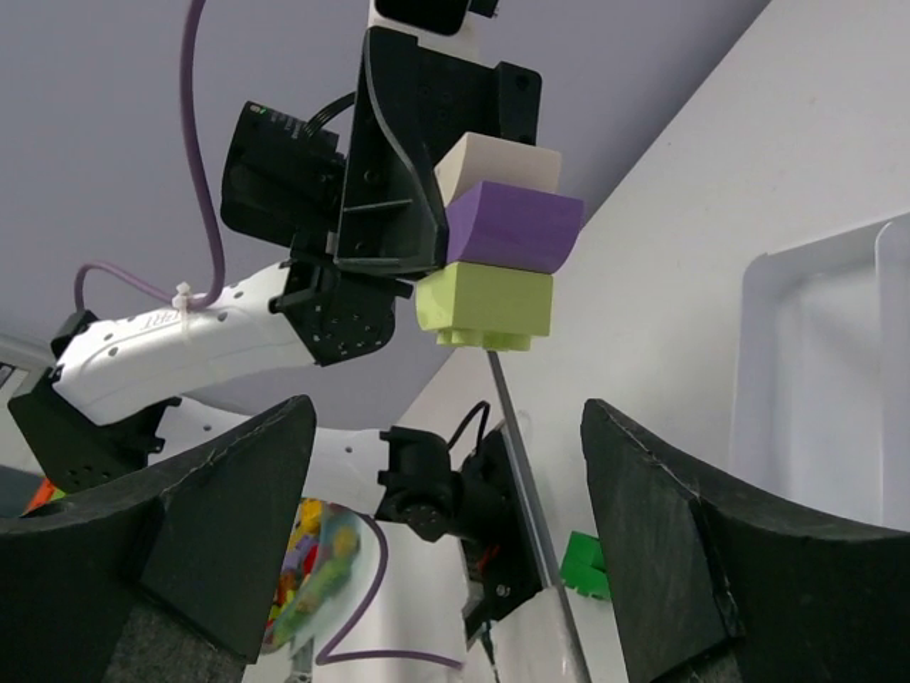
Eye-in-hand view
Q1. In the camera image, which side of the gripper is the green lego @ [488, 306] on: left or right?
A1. right

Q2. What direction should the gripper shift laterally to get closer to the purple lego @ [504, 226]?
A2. right

